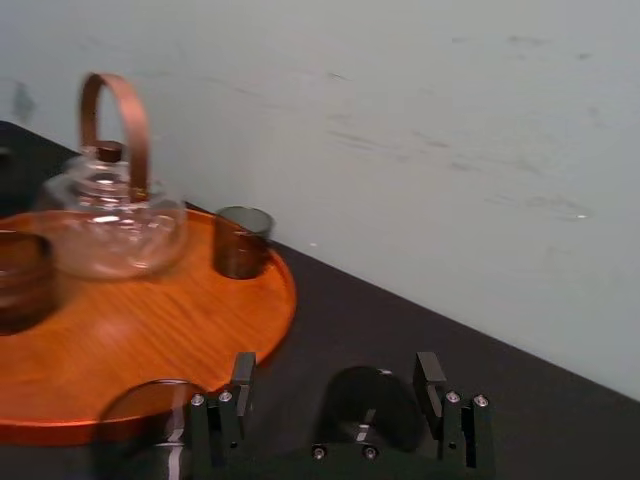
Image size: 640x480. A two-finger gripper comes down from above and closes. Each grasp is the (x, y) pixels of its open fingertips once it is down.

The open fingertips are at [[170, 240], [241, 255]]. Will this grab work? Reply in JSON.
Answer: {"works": false, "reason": "finger_hits_object"}

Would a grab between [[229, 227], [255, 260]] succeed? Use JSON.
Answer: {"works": false, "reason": "blocked"}

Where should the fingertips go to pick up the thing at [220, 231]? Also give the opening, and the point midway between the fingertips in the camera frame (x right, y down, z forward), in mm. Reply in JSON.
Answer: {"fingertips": [[202, 237], [278, 246]], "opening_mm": 85, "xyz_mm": [-91, -4, 446]}

